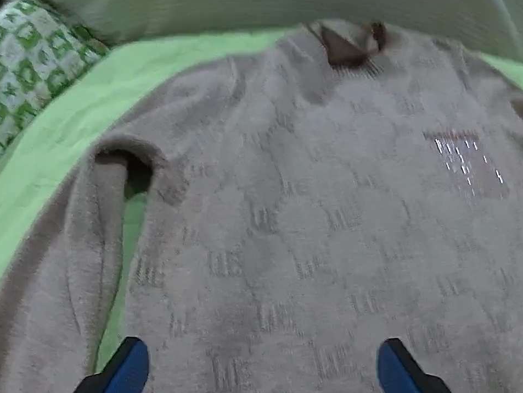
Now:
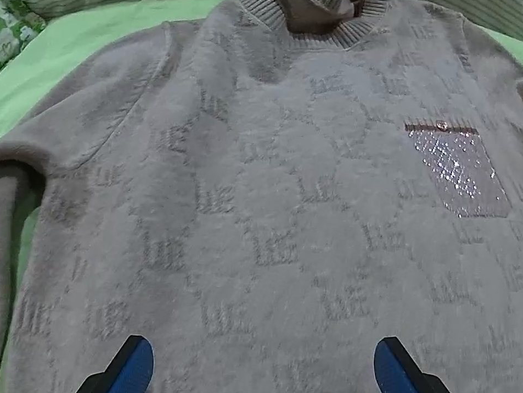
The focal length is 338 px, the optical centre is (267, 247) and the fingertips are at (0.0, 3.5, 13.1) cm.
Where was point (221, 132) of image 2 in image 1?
[291, 140]
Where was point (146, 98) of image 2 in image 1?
[225, 114]
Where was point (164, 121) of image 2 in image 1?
[251, 129]
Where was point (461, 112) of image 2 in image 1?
[466, 124]
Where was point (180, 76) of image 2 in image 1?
[254, 97]
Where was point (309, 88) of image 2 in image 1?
[350, 108]
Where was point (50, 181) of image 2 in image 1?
[157, 170]
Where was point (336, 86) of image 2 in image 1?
[370, 107]
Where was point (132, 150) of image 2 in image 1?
[220, 153]
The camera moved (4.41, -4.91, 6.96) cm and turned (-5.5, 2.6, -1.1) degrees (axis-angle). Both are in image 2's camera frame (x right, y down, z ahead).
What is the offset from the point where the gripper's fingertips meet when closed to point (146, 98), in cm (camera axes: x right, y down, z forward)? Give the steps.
Match in image 1: (225, 114)
Lens distortion: too large to triangulate
Depth ≈ 25.2 cm
Right of the camera ≈ -10.2 cm
Down from the camera ≈ -12.6 cm
From the fingertips = (right, down, depth) - fingertips = (-10.2, -12.6, 25.2) - (0.0, 3.5, 13.1) = (-10.2, -16.1, 12.1) cm
Between the fingers? no
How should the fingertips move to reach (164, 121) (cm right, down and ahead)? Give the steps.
Match in image 1: (251, 129)
Lens distortion: too large to triangulate
Depth ≈ 20.9 cm
Right of the camera ≈ -6.9 cm
Down from the camera ≈ -8.5 cm
From the fingertips = (right, down, depth) - fingertips = (-6.9, -8.5, 20.9) - (0.0, 3.5, 13.1) = (-6.9, -12.0, 7.8) cm
Between the fingers? no
